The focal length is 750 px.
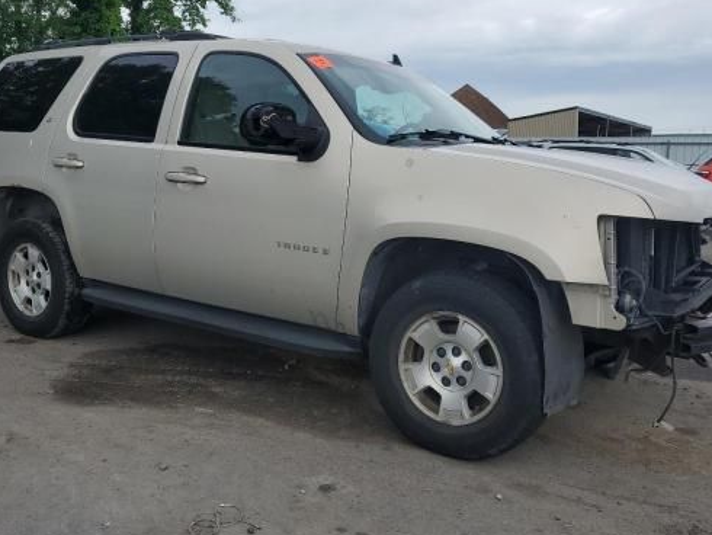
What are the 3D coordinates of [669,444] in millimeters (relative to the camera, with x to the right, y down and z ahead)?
(1672, 943, 4041)

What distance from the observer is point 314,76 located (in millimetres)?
3996

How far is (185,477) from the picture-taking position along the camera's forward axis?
10.9ft

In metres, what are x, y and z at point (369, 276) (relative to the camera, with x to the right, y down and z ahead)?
(0.07, 0.05, 3.82)

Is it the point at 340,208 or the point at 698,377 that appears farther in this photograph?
the point at 698,377

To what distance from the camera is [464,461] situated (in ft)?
11.9

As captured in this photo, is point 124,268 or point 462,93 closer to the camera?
point 124,268

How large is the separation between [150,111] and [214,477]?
94.3 inches

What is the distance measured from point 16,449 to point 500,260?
8.13 ft

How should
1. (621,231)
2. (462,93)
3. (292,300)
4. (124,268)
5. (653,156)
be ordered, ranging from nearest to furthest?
1. (621,231)
2. (292,300)
3. (124,268)
4. (653,156)
5. (462,93)

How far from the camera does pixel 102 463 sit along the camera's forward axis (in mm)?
3444

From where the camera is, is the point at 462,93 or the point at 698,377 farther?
the point at 462,93

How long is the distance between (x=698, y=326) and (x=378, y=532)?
1.76 m

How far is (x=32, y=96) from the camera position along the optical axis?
537 centimetres

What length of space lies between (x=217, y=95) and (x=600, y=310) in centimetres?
249

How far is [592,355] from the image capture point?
3760 mm

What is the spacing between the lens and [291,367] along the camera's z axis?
4998mm

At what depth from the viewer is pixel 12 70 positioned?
5662mm

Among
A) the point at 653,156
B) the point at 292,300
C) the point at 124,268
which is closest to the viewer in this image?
the point at 292,300

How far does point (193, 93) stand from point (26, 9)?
3316cm

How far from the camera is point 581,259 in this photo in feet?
10.4

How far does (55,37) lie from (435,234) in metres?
29.3

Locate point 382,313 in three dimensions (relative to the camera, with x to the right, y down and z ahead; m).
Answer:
(0.13, 0.23, 3.71)
